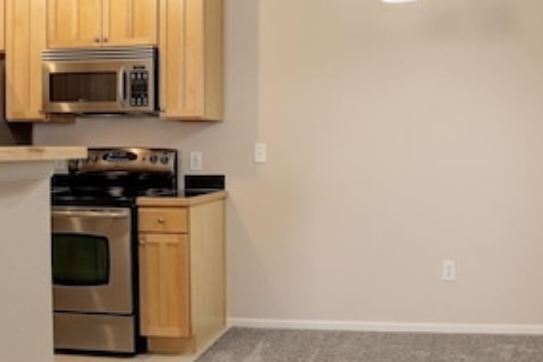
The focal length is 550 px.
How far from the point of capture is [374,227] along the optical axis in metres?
3.51

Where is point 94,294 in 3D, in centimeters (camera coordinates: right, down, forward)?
(-96, 62, 339)

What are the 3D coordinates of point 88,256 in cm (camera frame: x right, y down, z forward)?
(-99, 41, 340)

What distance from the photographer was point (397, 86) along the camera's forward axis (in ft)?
11.1

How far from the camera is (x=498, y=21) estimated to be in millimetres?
3182

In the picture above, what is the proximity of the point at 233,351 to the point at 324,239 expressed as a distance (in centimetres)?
86

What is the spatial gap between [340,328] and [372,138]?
1.24m

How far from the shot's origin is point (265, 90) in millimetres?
3646

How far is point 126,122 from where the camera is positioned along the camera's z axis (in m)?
3.93

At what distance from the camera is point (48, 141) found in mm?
4221

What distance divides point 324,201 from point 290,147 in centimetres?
41

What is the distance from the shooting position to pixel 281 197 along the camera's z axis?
144 inches

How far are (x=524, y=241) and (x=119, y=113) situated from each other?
2648mm

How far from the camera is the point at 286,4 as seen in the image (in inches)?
141

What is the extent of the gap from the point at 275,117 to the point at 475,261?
1.59 m

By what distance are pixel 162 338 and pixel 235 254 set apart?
69 centimetres

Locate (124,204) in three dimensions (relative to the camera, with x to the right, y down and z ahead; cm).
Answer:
(-79, 12, 334)

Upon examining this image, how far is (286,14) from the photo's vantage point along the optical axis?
141 inches
